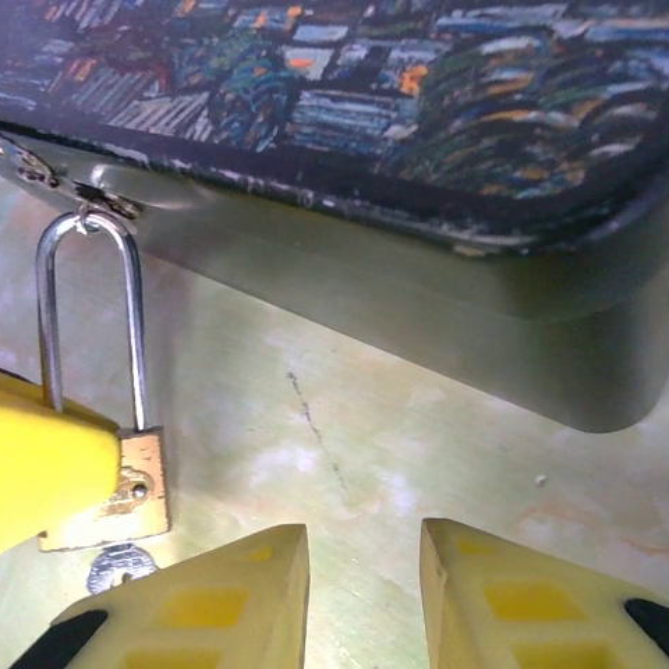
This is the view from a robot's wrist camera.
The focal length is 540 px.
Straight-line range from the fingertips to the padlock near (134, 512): 0.065 metres.
